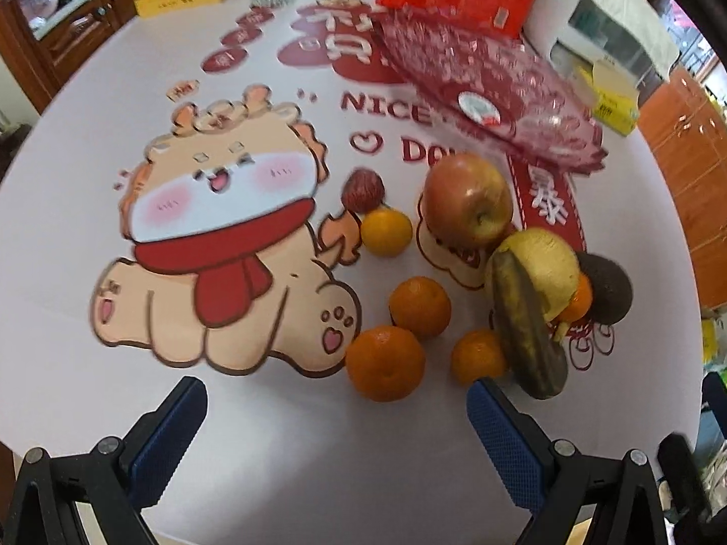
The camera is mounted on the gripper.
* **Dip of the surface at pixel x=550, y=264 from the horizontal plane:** 20°
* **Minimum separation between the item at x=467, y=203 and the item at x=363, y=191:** 3 centimeters
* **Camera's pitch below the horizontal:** 68°
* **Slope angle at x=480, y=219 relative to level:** 57°
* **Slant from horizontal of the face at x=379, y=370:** 18°
